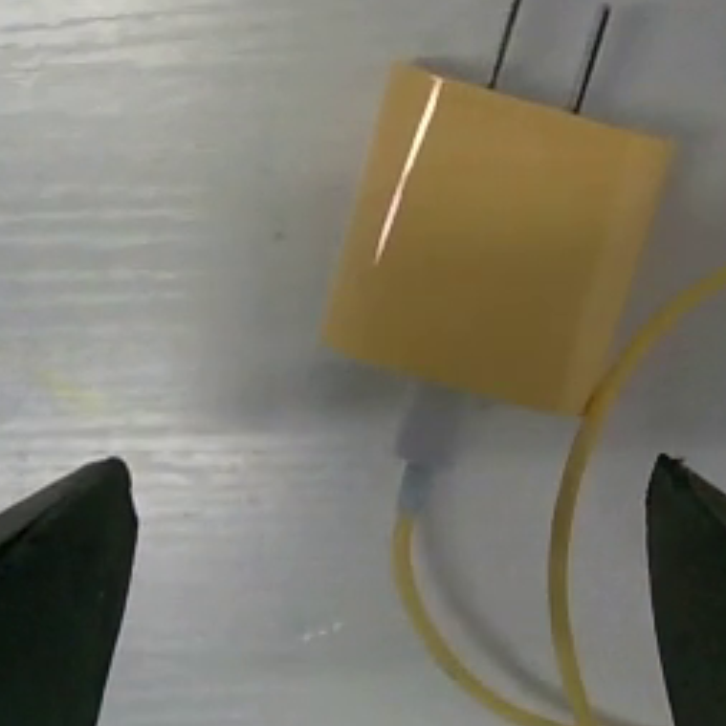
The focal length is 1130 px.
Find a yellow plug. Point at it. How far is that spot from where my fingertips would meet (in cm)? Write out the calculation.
Where the fingertips would meet: pixel (384, 493), depth ≈ 14.9 cm
Yellow plug: pixel (500, 222), depth ≈ 15.8 cm
Forward = object depth − fingertip depth = 15.8 − 14.9 = 0.9 cm
Right of the fingertips ≈ 1.6 cm
Down from the fingertips ≈ -3.7 cm
Straight-line distance = √(forward² + right² + down²) = √(0.9² + 1.6² + (-3.7)²) = 4.1 cm
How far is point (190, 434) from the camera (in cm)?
19.4
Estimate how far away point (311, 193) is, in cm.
18.2
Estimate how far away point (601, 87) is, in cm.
17.7
